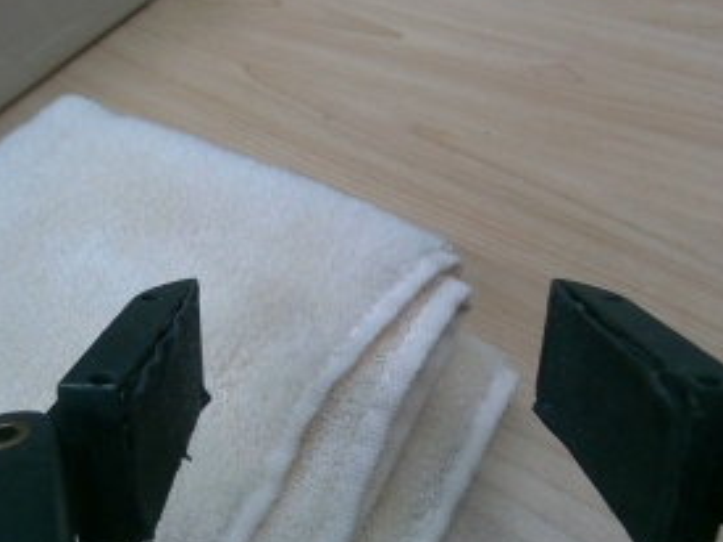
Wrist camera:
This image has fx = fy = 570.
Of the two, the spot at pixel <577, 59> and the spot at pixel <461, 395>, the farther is the spot at pixel <577, 59>.
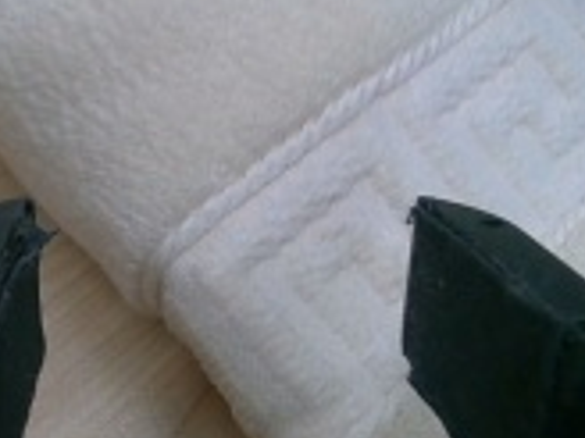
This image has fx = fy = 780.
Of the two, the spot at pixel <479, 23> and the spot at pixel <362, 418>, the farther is the spot at pixel <479, 23>.
